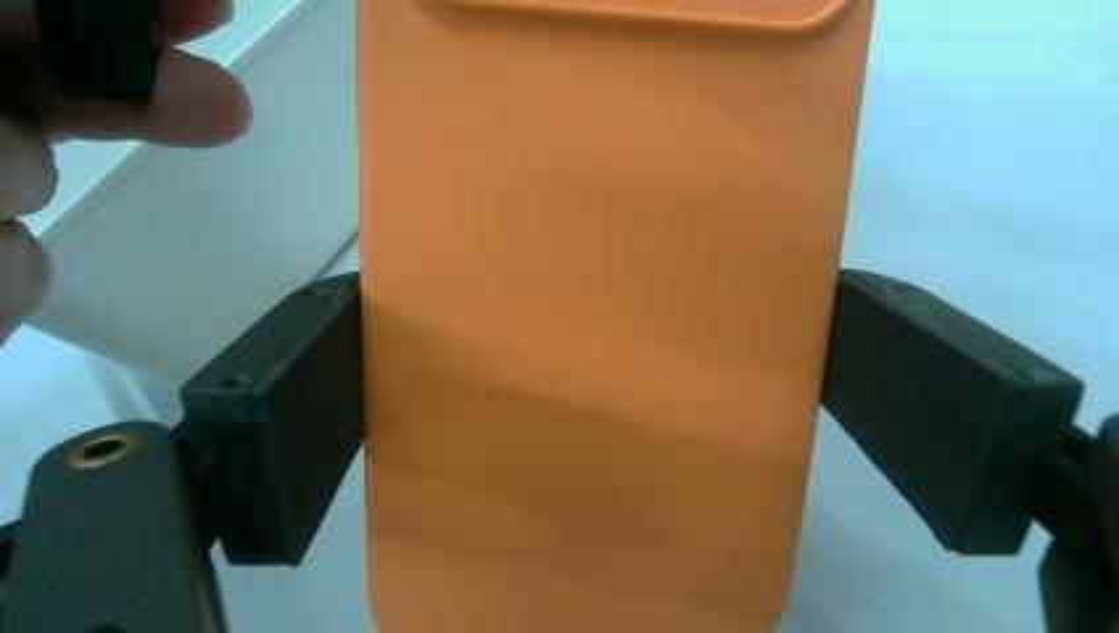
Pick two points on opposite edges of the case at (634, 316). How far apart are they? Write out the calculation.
True span ≈ 6.8 cm
Edges: (362, 316), (830, 316)
Span in the image = 830 - 362 = 468 px
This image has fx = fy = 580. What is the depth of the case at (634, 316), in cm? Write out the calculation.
Distance from the camera = focal length × true span / span in the image = 580 × 6.8 / 468 = 8.4 cm
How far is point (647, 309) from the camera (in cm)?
8.2
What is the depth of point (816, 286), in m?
0.082
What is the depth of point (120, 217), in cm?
20.5
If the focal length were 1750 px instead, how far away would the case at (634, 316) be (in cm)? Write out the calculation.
Distance from the camera = focal length × true span / span in the image = 1750 × 6.8 / 468 = 25.4 cm
